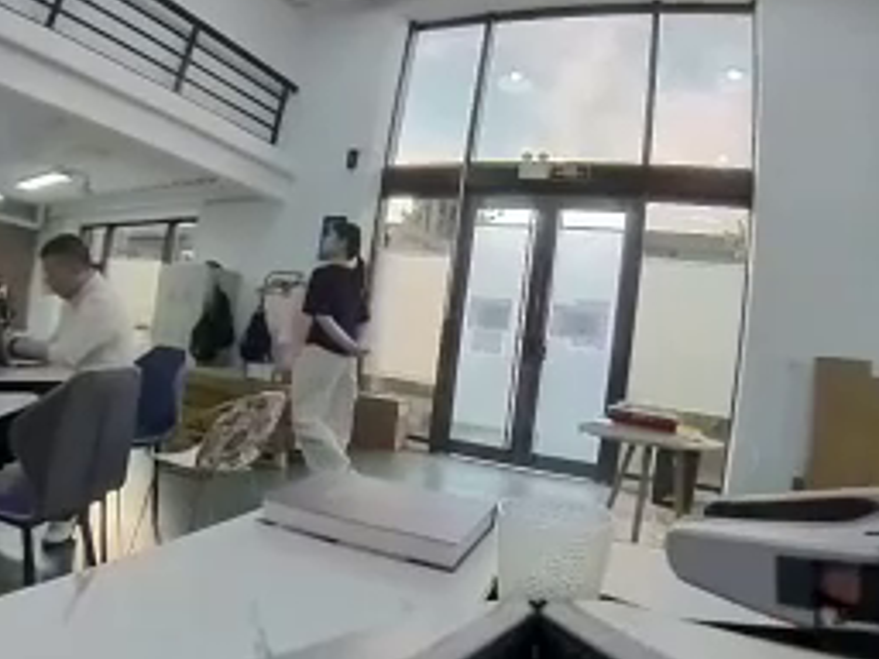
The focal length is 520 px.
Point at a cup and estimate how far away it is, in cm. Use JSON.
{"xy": [554, 544], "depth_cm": 31.9}
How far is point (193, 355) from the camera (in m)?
4.319
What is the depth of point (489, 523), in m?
0.637
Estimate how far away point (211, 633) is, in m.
0.311
